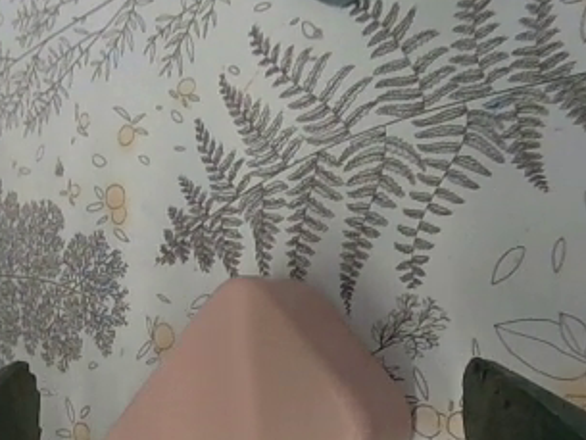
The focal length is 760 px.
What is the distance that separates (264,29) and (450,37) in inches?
2.66

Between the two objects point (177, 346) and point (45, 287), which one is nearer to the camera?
point (177, 346)

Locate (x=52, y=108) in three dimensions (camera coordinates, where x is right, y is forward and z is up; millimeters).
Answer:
(-102, 319, 47)

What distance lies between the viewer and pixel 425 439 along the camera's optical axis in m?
0.212

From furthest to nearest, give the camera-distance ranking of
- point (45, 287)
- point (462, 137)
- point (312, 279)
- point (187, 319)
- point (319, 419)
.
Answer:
point (45, 287) → point (187, 319) → point (312, 279) → point (462, 137) → point (319, 419)

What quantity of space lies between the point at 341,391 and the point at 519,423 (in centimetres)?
7.7

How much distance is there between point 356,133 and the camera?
0.234 m

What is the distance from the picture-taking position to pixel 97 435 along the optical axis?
28.8cm

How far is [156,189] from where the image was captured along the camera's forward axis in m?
0.280

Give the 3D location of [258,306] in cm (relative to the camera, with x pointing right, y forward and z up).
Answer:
(-1.0, 20.8, -2.4)

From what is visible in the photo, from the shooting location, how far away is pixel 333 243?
235mm

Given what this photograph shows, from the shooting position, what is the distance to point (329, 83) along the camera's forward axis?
0.792 feet

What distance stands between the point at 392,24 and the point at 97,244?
0.143m

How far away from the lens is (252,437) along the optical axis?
20.5 centimetres

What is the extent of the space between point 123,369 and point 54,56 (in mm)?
137

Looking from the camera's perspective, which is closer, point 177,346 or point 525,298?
point 525,298

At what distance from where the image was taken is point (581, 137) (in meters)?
0.197

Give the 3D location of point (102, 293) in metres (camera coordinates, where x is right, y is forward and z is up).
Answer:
(-0.075, 0.292, -0.029)

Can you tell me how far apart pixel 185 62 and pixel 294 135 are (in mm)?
58

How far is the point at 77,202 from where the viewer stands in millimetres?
306

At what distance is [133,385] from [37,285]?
7.1 cm

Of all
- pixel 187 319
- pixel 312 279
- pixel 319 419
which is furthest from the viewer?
pixel 187 319

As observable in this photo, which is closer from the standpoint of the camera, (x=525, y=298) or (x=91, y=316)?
(x=525, y=298)
